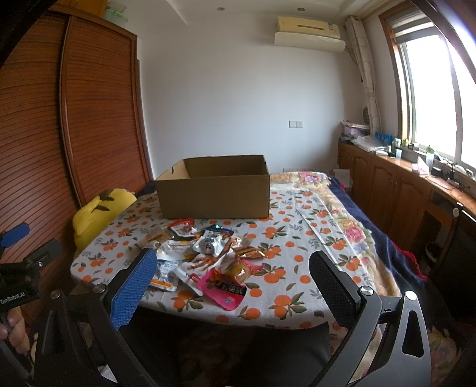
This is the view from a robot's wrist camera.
The width across the cardboard box at pixel 225,187 works out to 30.0 cm.
The nearer to the camera, of the cardboard box at pixel 225,187 and the yellow plush toy at pixel 91,219, is the cardboard box.
